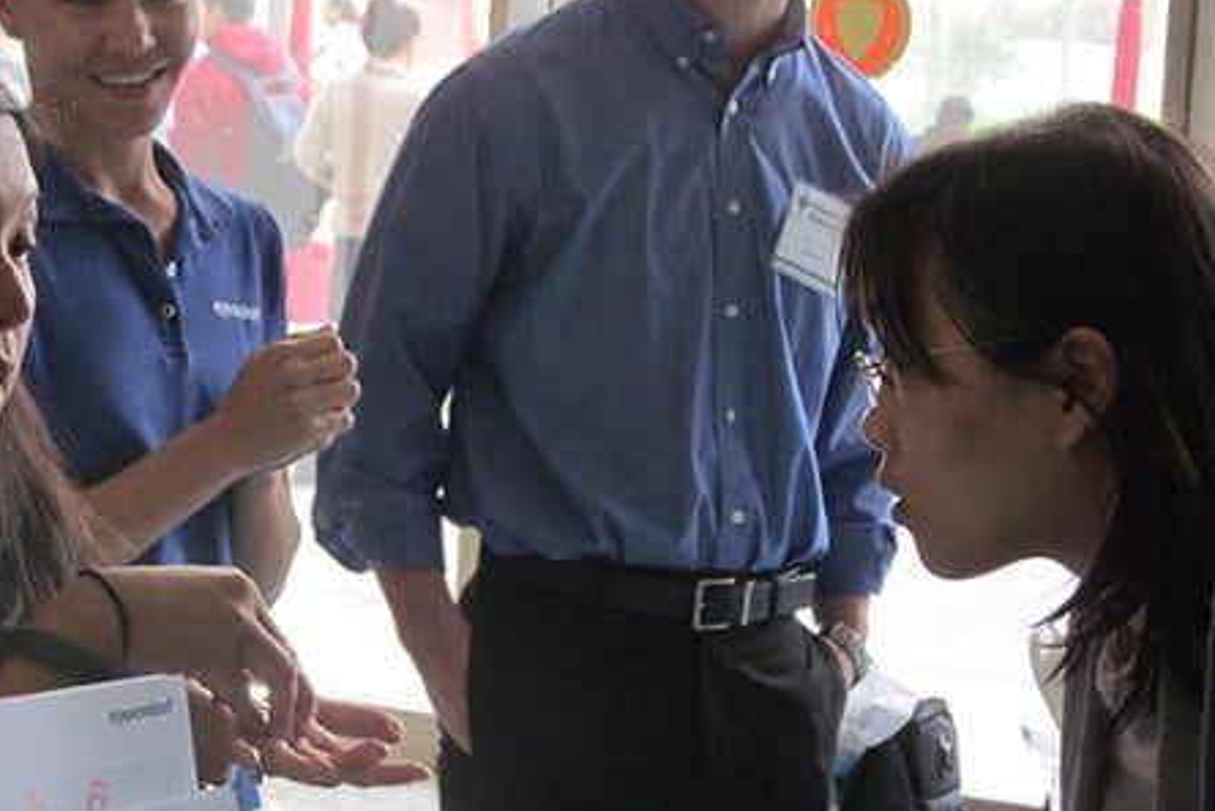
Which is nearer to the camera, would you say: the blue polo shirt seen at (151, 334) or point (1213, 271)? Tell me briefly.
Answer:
It's point (1213, 271).
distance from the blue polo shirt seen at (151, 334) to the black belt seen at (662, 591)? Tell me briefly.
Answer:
I get 0.6 m.
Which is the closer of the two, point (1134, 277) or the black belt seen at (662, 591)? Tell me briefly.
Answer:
That would be point (1134, 277).
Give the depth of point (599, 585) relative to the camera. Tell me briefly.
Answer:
Approximately 3.1 m.
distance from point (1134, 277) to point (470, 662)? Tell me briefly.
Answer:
My estimate is 1.1 m.
